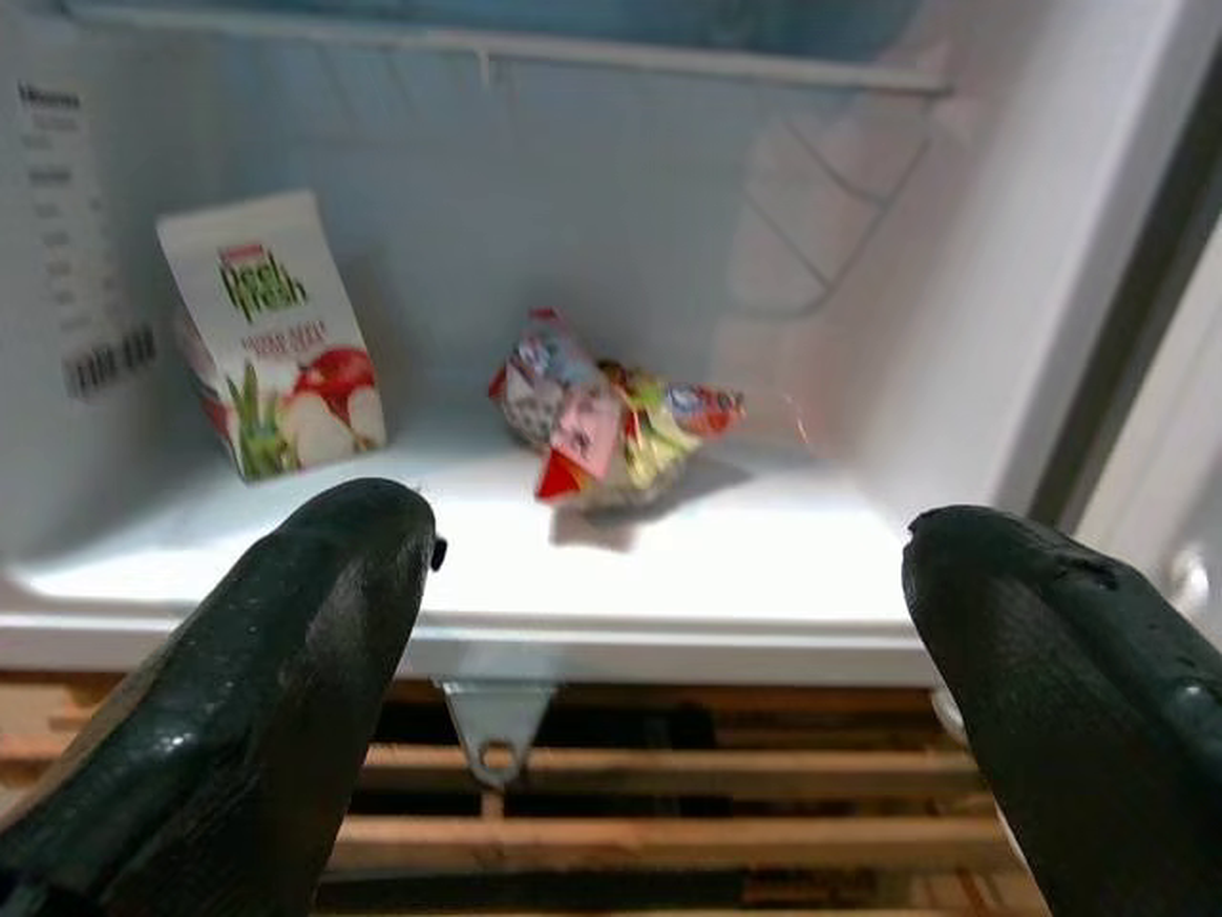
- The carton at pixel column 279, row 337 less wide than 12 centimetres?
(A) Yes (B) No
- (A) Yes
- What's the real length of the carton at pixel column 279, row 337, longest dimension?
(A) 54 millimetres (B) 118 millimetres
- (B) 118 millimetres
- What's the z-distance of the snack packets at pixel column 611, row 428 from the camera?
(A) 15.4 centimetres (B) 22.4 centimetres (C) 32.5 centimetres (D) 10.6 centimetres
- (C) 32.5 centimetres
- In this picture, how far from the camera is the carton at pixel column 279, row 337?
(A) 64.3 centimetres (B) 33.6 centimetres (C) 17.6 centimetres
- (B) 33.6 centimetres
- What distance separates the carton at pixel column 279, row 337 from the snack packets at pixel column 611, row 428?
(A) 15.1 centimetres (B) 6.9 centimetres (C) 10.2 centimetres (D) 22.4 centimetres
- (A) 15.1 centimetres
